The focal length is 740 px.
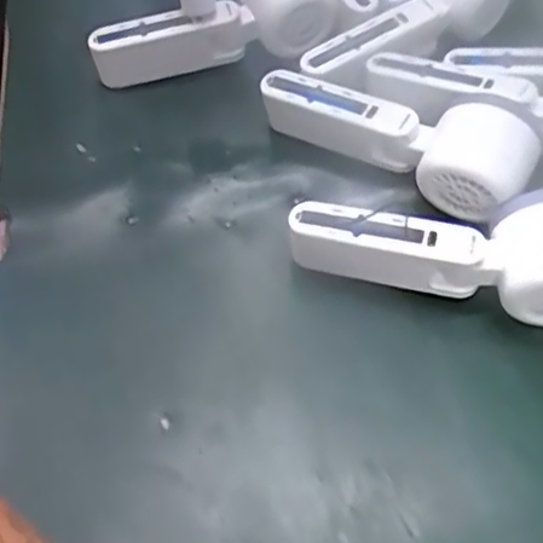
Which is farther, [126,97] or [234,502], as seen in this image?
[126,97]

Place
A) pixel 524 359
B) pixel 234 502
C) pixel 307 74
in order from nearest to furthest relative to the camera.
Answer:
pixel 234 502
pixel 524 359
pixel 307 74

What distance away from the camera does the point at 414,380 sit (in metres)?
0.397

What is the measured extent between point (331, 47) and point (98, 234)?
0.623 ft

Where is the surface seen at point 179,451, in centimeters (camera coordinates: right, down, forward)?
(-4.6, 9.0, 37.4)

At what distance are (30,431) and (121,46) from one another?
24.4 cm

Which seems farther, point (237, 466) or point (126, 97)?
point (126, 97)

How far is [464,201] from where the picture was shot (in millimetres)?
416

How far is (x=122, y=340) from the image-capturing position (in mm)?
404

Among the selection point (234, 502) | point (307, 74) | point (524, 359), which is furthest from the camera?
point (307, 74)

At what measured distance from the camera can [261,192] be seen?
0.451 metres

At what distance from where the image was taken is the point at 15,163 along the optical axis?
46.5 cm

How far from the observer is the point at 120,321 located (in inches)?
16.15

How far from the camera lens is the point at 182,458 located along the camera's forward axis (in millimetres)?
372

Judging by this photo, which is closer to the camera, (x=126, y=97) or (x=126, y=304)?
(x=126, y=304)

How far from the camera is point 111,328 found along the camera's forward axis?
0.408m

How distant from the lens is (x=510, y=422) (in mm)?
384

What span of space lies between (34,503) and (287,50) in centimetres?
32.1

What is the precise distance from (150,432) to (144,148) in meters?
0.183

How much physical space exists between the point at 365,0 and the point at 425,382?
0.852 feet

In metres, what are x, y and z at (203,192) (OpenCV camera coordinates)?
(-0.042, -0.048, 0.450)

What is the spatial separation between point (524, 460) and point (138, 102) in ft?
1.050

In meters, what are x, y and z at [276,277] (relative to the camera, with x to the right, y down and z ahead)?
(0.003, 0.003, 0.424)
